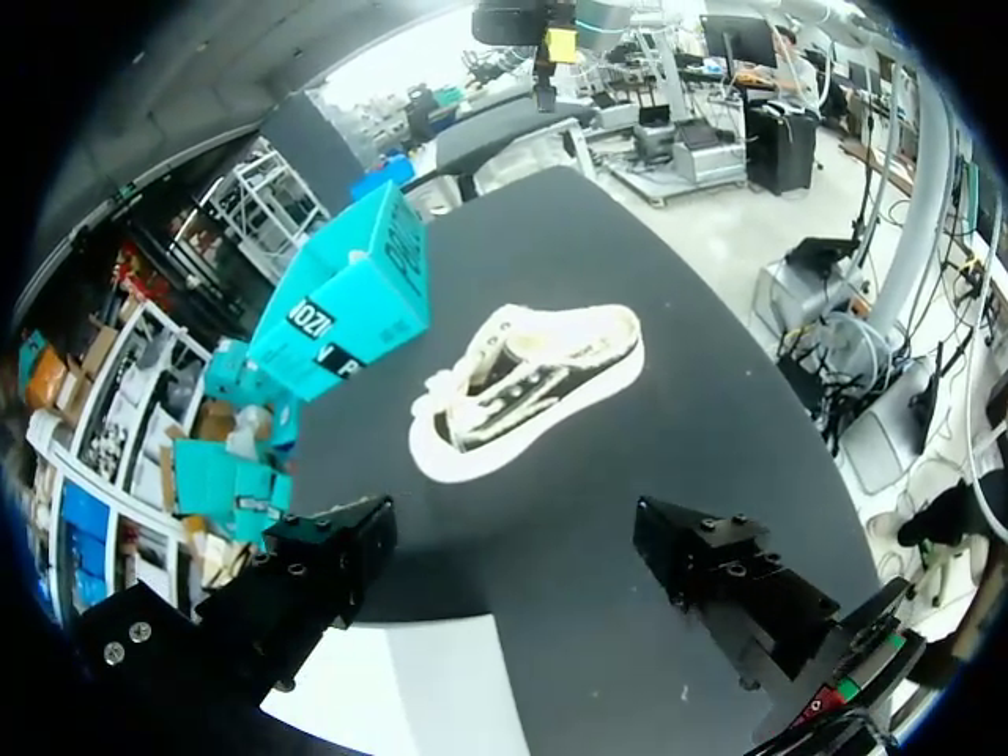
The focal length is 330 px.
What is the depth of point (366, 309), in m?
0.430
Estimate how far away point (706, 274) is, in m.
1.232
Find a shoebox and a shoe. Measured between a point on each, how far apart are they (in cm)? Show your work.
Shoebox: at (348, 303), depth ≈ 41.2 cm
Shoe: at (533, 366), depth ≈ 25.1 cm
Offset in the image plane ≈ 26.4 cm
Depth offset = 41.2 - 25.1 = 16.1 cm
Distance = sqrt(offset in the image plane^2 + depth offset^2) = sqrt(26.4^2 + 16.1^2) = 30.9 cm
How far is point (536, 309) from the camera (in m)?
0.426
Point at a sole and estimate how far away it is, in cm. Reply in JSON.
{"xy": [438, 460], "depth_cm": 31.1}
